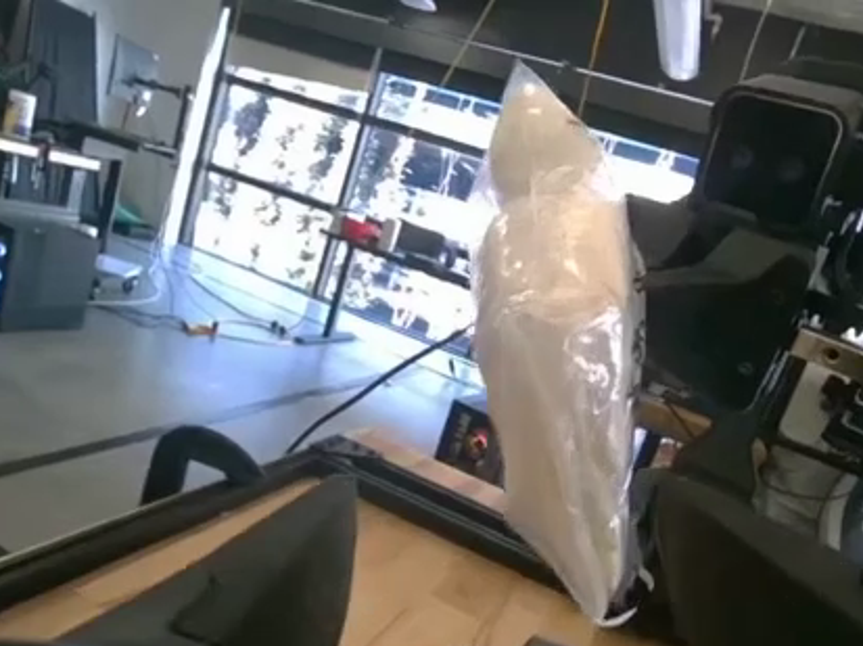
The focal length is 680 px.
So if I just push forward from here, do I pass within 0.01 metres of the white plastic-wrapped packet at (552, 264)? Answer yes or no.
no
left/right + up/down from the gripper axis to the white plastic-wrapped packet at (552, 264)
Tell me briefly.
You'd move 8 millimetres right and 33 millimetres up.
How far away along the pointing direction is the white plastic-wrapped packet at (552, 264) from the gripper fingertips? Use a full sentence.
In the pointing direction, the distance still to close between the jaws and the white plastic-wrapped packet at (552, 264) is 31 millimetres.
